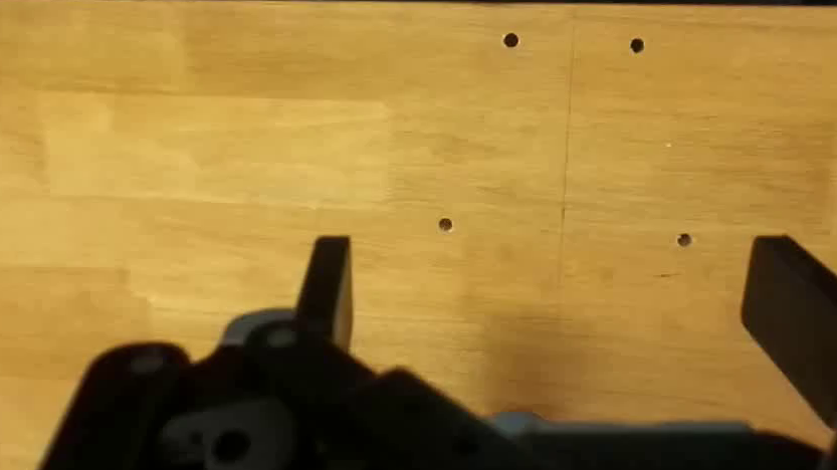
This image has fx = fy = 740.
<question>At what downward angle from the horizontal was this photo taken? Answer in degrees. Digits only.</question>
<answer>72</answer>
